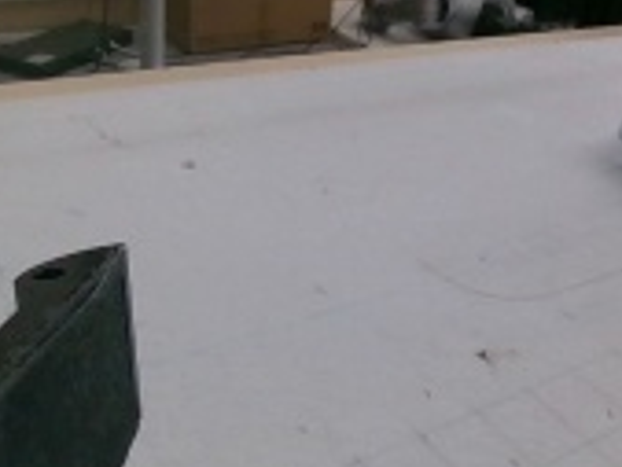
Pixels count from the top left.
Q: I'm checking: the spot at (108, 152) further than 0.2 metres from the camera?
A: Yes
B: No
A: A
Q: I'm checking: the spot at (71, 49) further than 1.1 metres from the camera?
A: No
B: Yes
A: B
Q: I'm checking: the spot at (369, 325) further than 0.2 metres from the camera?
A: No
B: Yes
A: B
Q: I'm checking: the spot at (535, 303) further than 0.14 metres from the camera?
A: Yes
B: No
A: A
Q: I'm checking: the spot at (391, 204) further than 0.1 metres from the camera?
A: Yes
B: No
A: A
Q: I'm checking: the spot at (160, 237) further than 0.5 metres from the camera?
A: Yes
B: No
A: B
